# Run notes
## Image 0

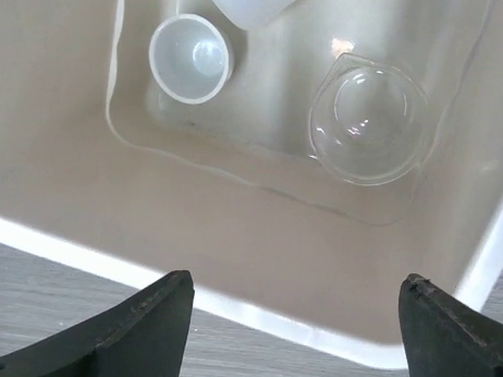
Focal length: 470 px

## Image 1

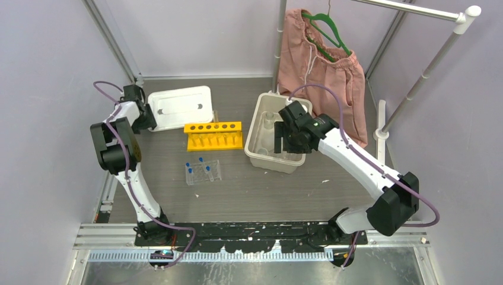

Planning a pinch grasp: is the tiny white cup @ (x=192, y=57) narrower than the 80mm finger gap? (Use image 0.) yes
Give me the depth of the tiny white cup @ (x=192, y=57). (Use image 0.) approx. 266mm
